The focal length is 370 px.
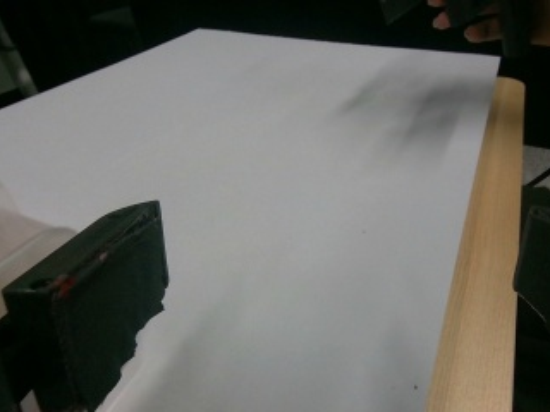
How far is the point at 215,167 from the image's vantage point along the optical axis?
0.319 metres

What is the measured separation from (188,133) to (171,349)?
234 millimetres

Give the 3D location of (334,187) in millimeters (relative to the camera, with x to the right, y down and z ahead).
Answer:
(46, -14, 283)

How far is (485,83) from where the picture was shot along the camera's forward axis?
0.419 metres

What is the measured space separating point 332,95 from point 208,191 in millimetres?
208

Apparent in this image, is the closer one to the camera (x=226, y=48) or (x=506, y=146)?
(x=506, y=146)

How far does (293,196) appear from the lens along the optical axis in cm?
27.8

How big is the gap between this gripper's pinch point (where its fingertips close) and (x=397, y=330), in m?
0.101

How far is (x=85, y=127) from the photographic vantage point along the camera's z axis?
1.299 feet

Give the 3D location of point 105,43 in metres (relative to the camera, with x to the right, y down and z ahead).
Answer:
(-1.047, -1.012, 2.410)

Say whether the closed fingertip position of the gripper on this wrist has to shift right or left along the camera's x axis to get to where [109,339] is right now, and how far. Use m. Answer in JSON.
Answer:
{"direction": "left", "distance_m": 0.049}

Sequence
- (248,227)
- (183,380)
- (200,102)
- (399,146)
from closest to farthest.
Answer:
1. (183,380)
2. (248,227)
3. (399,146)
4. (200,102)

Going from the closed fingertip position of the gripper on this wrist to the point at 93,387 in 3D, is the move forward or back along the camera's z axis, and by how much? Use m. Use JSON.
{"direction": "back", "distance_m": 0.047}

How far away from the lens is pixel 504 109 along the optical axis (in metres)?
0.407

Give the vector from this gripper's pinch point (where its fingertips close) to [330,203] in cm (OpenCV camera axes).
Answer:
(2.2, -1.0, 15.6)

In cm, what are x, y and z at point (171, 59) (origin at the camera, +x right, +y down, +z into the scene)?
(-15.1, -21.5, 55.9)

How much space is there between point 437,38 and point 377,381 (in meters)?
1.134

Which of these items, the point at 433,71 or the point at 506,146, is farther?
the point at 433,71

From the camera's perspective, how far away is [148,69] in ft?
1.734

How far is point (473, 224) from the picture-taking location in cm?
26.4

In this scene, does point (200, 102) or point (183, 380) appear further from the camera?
point (200, 102)

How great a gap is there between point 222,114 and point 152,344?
0.266m

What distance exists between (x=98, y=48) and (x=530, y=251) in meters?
2.748

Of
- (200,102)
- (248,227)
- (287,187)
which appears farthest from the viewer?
(200,102)

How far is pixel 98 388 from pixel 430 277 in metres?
0.186

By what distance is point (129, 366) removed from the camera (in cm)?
18.3

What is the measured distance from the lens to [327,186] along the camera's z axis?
285 millimetres
